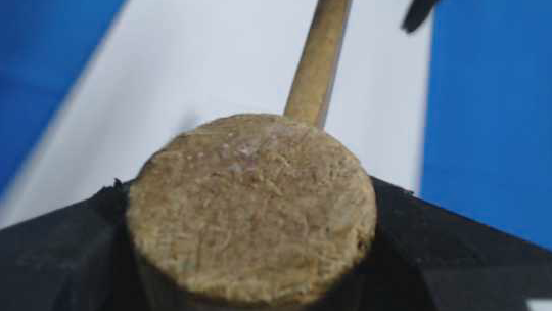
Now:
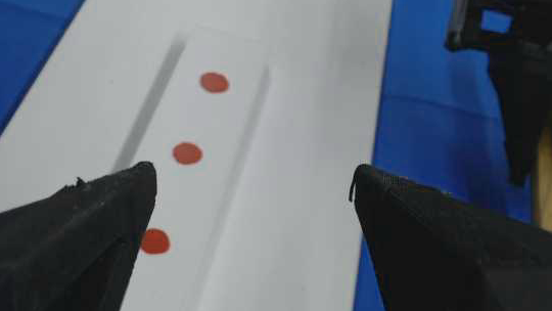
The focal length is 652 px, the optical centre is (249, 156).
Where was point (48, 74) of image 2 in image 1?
[41, 155]
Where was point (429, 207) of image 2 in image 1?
on the gripper
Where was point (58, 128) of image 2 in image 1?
hidden
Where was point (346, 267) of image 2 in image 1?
out of view
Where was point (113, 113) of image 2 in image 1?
hidden
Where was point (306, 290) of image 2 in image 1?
out of view
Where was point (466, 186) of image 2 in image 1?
hidden
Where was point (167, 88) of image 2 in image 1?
hidden
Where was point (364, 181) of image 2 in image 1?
on the gripper
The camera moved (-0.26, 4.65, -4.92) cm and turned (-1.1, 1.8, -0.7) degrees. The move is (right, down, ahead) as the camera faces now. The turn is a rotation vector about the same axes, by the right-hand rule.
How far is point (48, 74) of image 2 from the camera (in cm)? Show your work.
Match in image 1: (41, 155)
Lens distortion: small
Corrected for the turn = (41, 155) rotated by (1.1, -1.8, 0.7) degrees = (18, 140)
Shift in y = 140 - 74 = 66 px
Pixels from centre = 140 - 156 = -16 px
Depth = (focal length * move down - pixels from centre * move ahead) / shift = (652 * 4.65 - (-16) * (-4.92)) / 66 = (3031.8 - 78.72) / 66 = 2953.08 / 66 = 44.7 cm
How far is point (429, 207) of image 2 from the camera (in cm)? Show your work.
Match in image 1: it moves with the camera, so can't triangulate
Estimated depth: about 12.3 cm
